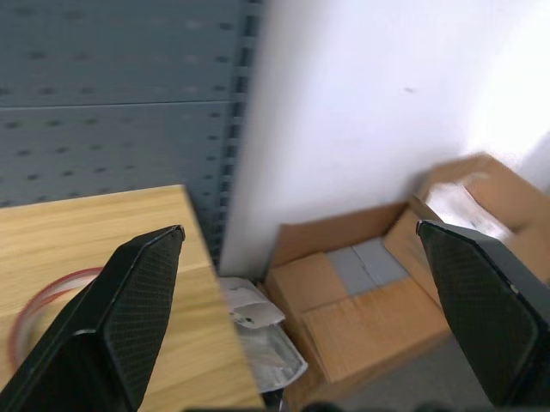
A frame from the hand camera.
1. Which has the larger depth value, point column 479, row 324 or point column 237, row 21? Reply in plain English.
Point column 237, row 21 is further.
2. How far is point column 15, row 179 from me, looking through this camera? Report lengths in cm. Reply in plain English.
Estimated at 35.1 cm.
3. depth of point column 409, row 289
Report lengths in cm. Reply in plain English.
Estimated at 88.0 cm.
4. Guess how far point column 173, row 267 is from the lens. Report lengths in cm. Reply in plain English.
Somewhere near 9.7 cm.
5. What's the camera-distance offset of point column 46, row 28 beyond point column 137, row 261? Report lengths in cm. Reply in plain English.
Looks like 18.6 cm.
